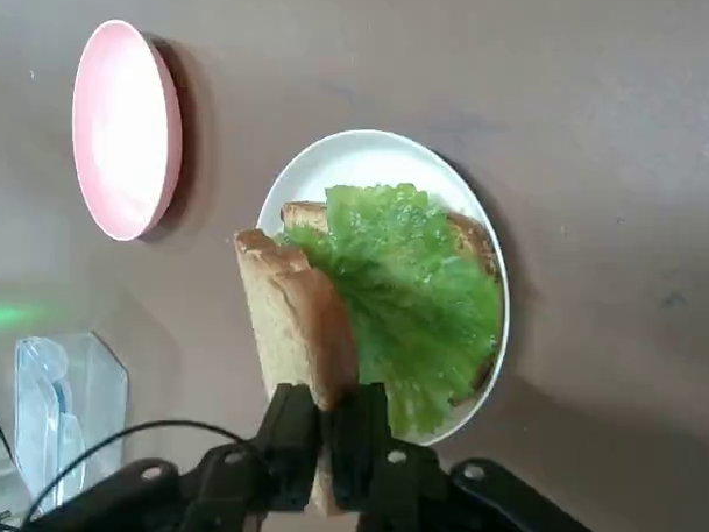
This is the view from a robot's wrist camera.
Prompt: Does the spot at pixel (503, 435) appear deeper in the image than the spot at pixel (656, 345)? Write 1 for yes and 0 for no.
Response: 1

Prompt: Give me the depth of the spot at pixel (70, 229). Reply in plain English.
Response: Close to 0.596 metres.

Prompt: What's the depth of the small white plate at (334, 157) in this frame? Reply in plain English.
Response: Roughly 0.271 metres.

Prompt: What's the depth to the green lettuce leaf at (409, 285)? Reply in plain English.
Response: I'd estimate 0.218 metres.

